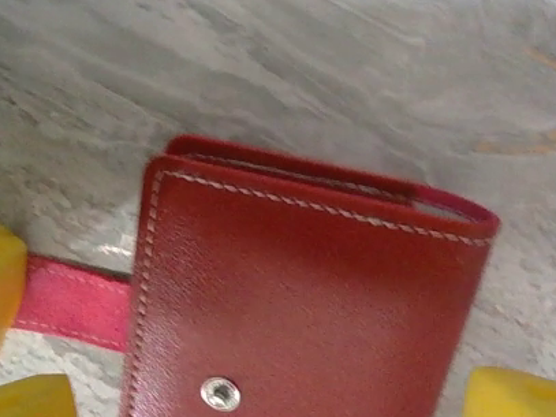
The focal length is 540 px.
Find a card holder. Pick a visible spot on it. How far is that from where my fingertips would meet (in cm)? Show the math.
Where the fingertips would meet: at (270, 397), depth ≈ 9.3 cm
Card holder: at (303, 289), depth ≈ 11.3 cm
Forward = object depth - fingertip depth = 11.3 - 9.3 = 2.0 cm
Right of the fingertips ≈ 0.7 cm
Down from the fingertips ≈ -1.5 cm
Distance = √(forward² + right² + down²) = √(2.0² + 0.7² + (-1.5)²) = 2.6 cm
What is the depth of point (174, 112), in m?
0.123
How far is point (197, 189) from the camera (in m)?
0.111
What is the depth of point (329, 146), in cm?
12.2
